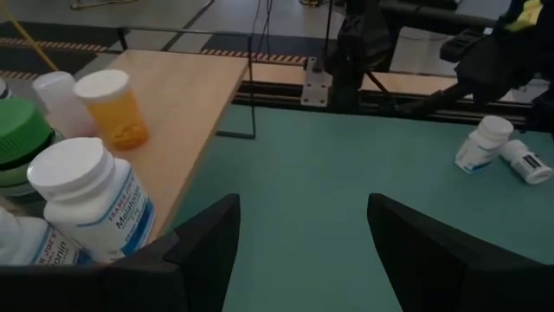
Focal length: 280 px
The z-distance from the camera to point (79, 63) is 2.328 m.
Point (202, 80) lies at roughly 0.364 m from the camera.
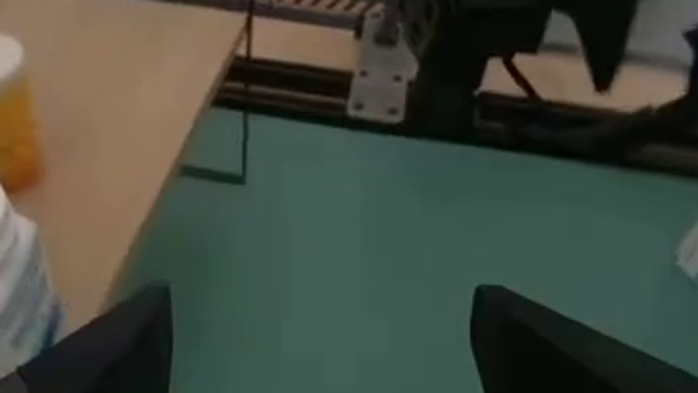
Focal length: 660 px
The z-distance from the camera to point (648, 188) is 0.577 m.
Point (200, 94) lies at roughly 0.376 m from the camera.
